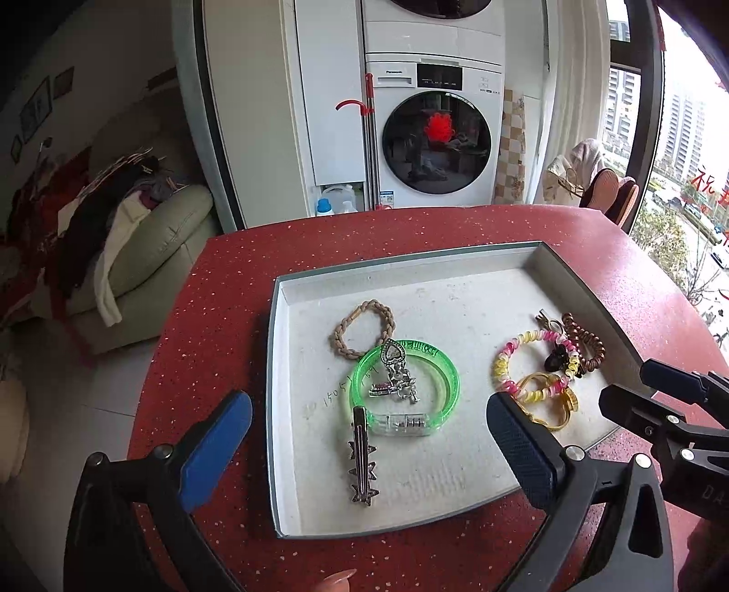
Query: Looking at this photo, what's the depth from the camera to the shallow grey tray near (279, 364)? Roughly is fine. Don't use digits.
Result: Eight inches.
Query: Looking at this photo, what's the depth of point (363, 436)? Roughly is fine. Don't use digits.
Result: Six inches.
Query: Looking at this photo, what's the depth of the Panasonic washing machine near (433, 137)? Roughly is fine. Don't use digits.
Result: Forty inches.
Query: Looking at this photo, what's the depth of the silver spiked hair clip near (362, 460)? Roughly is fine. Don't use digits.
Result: Six inches.
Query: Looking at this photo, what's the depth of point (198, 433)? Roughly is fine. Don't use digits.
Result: Three inches.
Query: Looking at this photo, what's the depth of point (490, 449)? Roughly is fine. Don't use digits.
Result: Six inches.
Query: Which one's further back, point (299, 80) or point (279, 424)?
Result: Point (299, 80).
